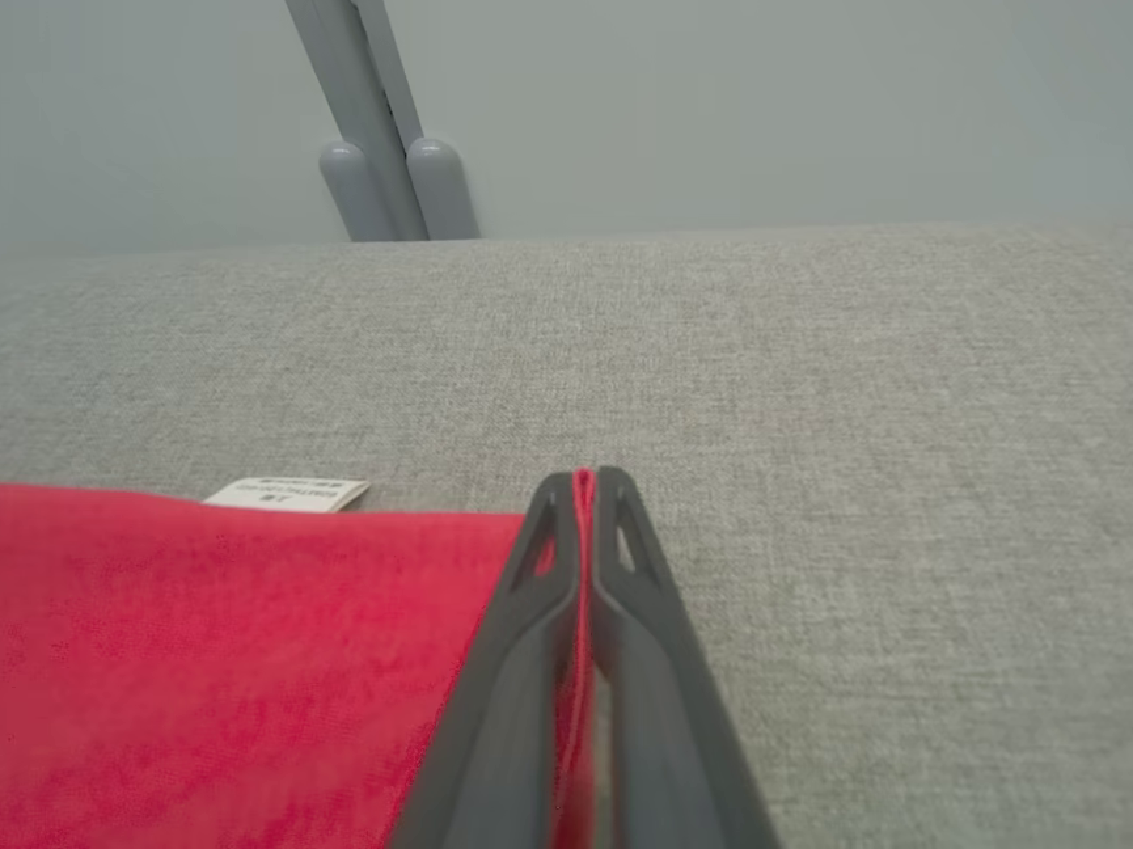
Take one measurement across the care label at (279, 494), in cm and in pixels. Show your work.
True size ≈ 3.2 cm
Opposite edges: (212, 494), (363, 494)
Apparent size = 363 - 212 = 151 px
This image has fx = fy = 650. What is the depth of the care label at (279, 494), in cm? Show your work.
Distance from the camera = focal length × true size / apparent size = 650 × 3.2 / 151 = 13.8 cm
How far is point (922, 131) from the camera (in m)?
0.425
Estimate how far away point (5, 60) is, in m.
0.445
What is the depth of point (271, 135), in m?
0.479
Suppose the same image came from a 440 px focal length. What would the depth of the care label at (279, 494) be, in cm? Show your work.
Distance from the camera = focal length × true size / apparent size = 440 × 3.2 / 151 = 9.3 cm
